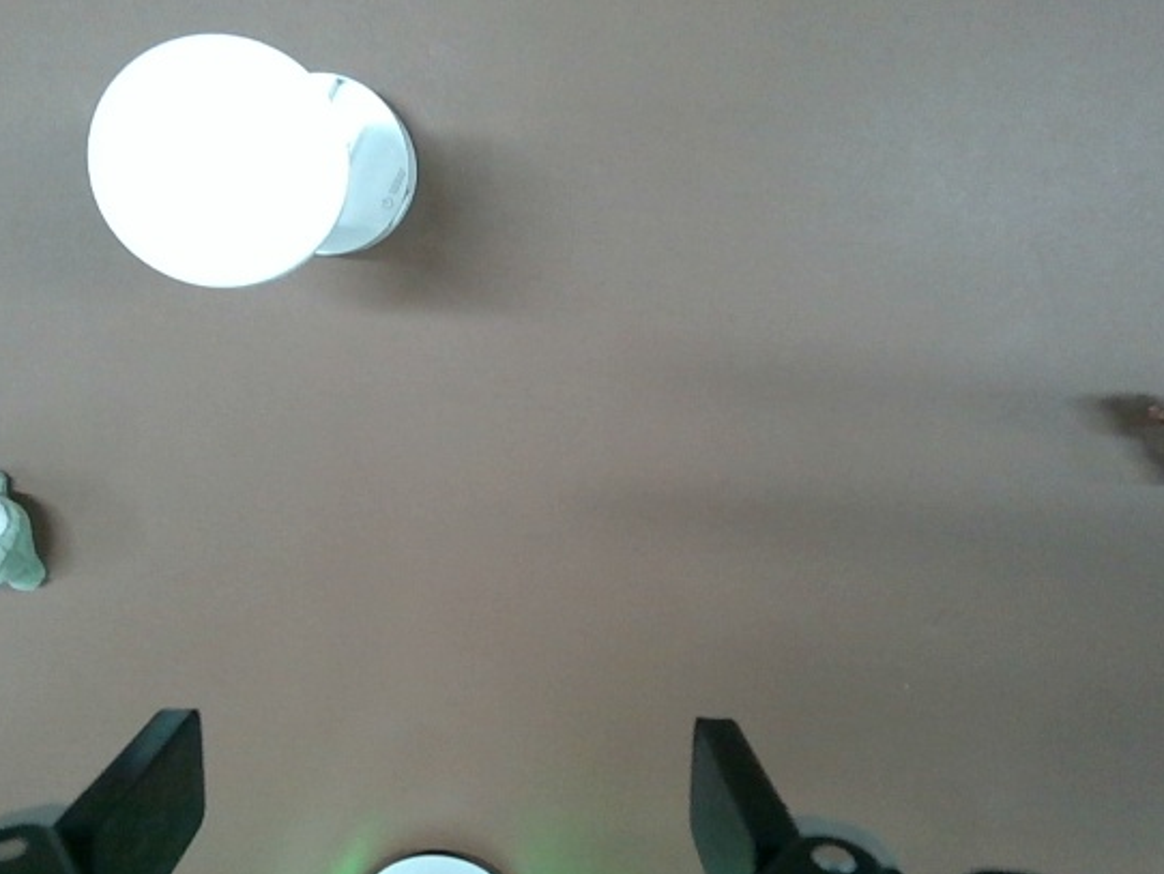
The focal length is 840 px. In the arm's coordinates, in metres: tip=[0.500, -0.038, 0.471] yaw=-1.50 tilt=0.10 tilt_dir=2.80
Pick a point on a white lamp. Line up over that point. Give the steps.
White lamp: pixel (248, 162)
Where the gripper would land: (513, 418)
Offset right in the picture ~ -0.112 m
Offset up in the picture ~ 0.154 m
Picture right, in the arm's axes = (cos(yaw), sin(yaw)) = (cos(-1.50), sin(-1.50)) = (0.071, -0.997)
Picture up, in the arm's axes = (-sin(yaw), cos(yaw)) = (0.997, 0.071)
Move = offset right * picture right + offset up * picture up = -0.112 * (0.071, -0.997) + 0.154 * (0.997, 0.071) = (0.146, 0.123) m
New position = tip + move = (0.500, -0.038) + (0.146, 0.123) = (0.646, 0.085) m
Length of the move = sqrt(0.146**2 + 0.123**2) = 0.191 m
Lined up before moving (within 0.02 m)? 0.191 >= 0.02, so no
